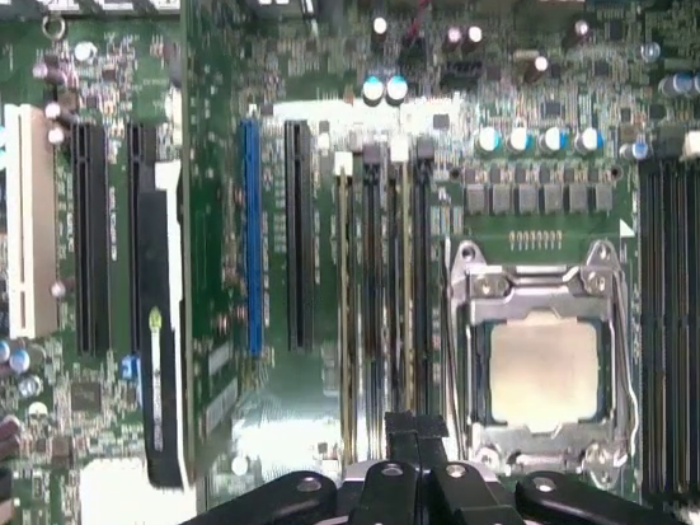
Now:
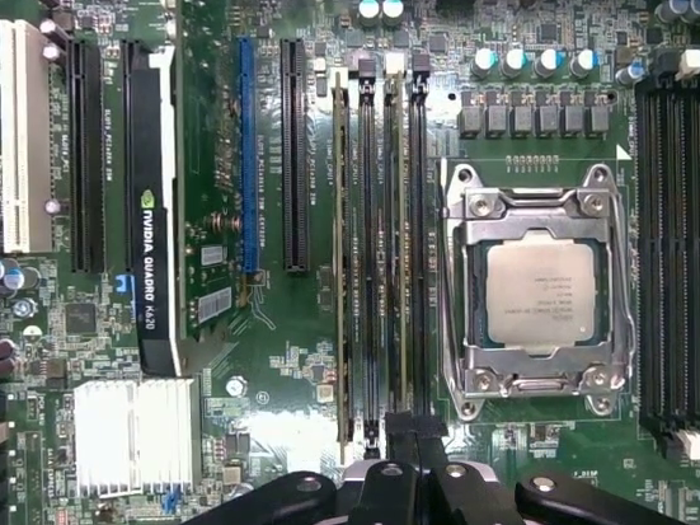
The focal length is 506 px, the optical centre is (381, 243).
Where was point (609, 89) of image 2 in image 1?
[612, 165]
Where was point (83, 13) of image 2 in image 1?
[87, 92]
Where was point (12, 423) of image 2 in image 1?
[17, 501]
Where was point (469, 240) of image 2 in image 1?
[473, 320]
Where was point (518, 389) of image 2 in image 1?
[521, 466]
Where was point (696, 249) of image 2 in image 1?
[699, 326]
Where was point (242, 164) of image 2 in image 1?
[246, 249]
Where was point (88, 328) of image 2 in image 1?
[93, 406]
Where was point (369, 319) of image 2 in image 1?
[373, 398]
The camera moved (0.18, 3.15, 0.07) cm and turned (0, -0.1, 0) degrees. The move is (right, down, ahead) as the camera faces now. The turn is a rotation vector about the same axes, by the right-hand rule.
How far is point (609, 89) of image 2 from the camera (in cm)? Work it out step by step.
Same point in image 1: (612, 165)
Lens distortion: small
Corrected for the turn = (612, 165) rotated by (0, 0.1, 0) degrees = (613, 165)
Shift in y = 165 - 89 = 76 px
Pixels from centre = 165 - 243 = -78 px
Depth = (focal length * move down - pixels from centre * move ahead) / shift = (506 * 3.15 - (-78) * 0.07) / 76 = (1593.9 - (-5.46)) / 76 = 1599.36 / 76 = 21.0 cm
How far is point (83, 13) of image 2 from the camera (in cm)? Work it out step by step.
Same point in image 1: (87, 92)
Lens distortion: small
Corrected for the turn = (87, 92) rotated by (0, 0.1, 0) degrees = (88, 92)
Shift in y = 92 - 13 = 79 px
Pixels from centre = 92 - 243 = -151 px
Depth = (focal length * move down - pixels from centre * move ahead) / shift = (506 * 3.15 - (-151) * 0.07) / 79 = (1593.9 - (-10.57)) / 79 = 1604.47 / 79 = 20.3 cm
